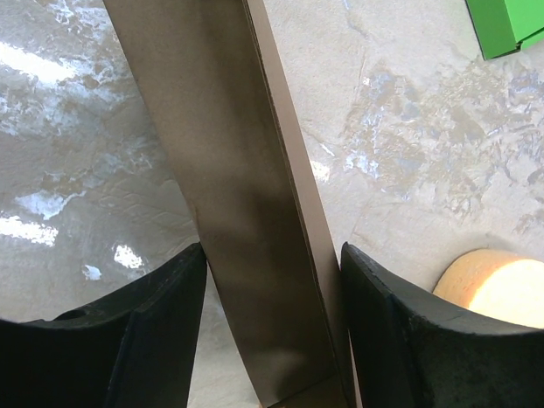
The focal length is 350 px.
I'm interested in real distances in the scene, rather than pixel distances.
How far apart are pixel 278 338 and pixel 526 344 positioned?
4.34 inches

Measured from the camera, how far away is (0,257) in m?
0.191

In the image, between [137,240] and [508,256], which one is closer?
[137,240]

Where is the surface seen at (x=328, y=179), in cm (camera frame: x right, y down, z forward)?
(3.9, -1.7, 24.0)

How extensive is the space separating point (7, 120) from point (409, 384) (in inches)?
8.75

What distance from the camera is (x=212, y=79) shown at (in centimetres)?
12.2

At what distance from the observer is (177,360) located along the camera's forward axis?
9.6 centimetres

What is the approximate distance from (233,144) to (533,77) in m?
0.291

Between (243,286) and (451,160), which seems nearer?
(243,286)

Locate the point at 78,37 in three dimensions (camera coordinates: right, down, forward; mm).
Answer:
(-107, -92, 191)

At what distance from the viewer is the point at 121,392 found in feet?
0.213

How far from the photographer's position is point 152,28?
0.118m

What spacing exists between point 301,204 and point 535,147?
0.278 meters

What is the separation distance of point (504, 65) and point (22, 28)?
33.1 centimetres

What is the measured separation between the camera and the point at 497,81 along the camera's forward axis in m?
0.272

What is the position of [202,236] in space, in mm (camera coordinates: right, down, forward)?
(-27, 12, 132)

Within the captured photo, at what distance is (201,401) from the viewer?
231mm

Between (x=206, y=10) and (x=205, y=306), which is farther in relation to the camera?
(x=205, y=306)

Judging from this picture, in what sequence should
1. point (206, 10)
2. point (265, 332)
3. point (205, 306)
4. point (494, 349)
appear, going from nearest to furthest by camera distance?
point (494, 349) → point (206, 10) → point (265, 332) → point (205, 306)

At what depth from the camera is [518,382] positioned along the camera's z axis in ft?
0.138

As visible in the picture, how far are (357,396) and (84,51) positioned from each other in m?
0.217

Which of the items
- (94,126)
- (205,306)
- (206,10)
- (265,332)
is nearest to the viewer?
(206,10)

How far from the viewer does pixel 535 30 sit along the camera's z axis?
0.247m
